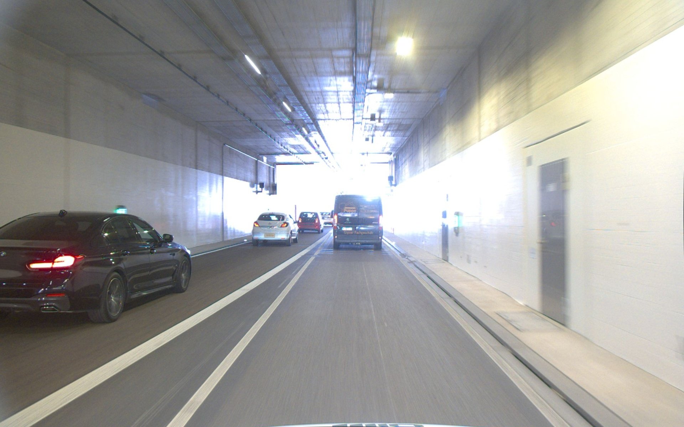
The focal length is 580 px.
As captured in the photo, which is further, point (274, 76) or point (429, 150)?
point (429, 150)

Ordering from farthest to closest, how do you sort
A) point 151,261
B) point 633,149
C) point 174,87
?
point 174,87
point 151,261
point 633,149

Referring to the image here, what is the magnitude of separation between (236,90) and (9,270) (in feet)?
38.6

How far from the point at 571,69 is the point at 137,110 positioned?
13.7 metres

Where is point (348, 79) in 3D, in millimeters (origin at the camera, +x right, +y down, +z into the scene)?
(23, -3518, 16267)

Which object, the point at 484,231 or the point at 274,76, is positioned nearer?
the point at 484,231

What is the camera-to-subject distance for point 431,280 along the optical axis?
1333 centimetres

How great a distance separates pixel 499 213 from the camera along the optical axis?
11577mm

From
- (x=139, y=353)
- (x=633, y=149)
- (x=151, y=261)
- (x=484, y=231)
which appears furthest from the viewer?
(x=484, y=231)

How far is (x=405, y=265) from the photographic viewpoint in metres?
16.9

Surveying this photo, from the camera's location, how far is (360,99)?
59.6 ft

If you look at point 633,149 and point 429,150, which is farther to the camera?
point 429,150

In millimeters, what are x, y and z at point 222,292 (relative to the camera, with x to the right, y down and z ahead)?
(-2436, 1538, 11211)

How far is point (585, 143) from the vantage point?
724 centimetres

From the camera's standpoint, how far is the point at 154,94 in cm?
1779

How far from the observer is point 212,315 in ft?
28.7

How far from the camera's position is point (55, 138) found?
42.3 ft

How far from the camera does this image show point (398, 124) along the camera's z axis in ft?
81.7

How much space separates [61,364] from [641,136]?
6.36 meters

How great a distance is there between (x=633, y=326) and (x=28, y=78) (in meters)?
11.9

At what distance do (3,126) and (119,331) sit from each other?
5.97 metres

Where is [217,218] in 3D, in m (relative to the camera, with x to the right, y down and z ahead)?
(-6.00, 0.37, 26.56)

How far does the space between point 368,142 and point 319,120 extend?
22.6ft
